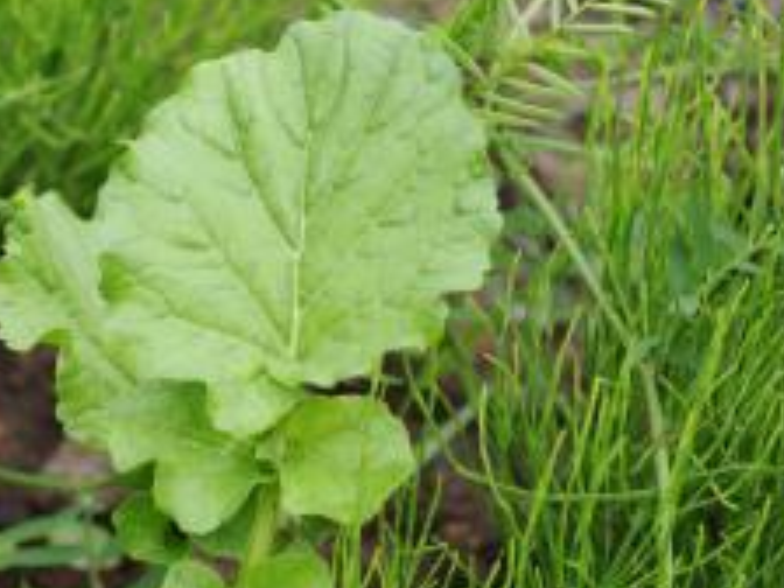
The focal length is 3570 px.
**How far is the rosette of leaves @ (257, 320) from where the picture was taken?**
69.0 cm.

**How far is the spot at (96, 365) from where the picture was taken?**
71.1 cm.

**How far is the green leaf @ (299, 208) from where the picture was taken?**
69.5 cm.

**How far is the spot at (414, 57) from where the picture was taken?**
68.7 cm.

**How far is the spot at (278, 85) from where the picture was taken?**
69.2 cm.

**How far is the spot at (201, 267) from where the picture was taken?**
68.7 cm.

